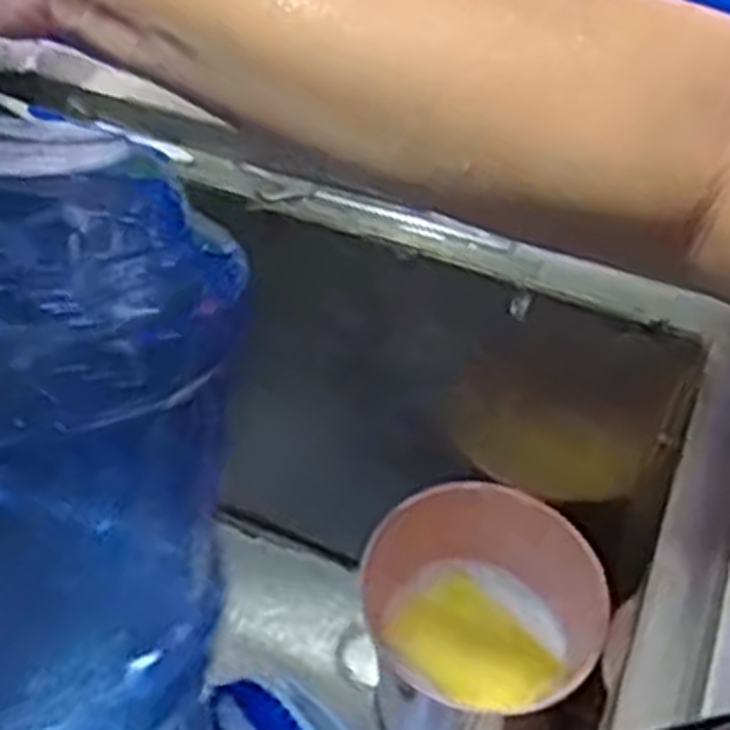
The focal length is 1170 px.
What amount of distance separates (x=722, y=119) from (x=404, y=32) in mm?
94

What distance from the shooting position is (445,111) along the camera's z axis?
355mm

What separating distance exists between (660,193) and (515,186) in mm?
41

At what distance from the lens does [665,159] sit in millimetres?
342

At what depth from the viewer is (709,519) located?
21.67 inches

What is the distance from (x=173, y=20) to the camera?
363 mm

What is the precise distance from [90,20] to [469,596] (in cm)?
54.2

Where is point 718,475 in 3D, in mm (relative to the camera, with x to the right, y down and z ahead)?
(155, 47, 554)

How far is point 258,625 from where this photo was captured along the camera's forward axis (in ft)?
2.990

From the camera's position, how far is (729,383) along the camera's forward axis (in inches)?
21.87

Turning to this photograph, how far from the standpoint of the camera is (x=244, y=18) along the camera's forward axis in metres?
0.358

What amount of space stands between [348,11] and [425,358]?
692mm

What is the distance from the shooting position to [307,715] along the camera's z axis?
0.869 metres

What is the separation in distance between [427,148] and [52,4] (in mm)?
132

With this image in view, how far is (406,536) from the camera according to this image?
33.12 inches

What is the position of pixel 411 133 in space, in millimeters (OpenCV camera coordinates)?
(14, -71, 360)

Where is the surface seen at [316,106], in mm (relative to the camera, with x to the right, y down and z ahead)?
(-15, -81, 364)
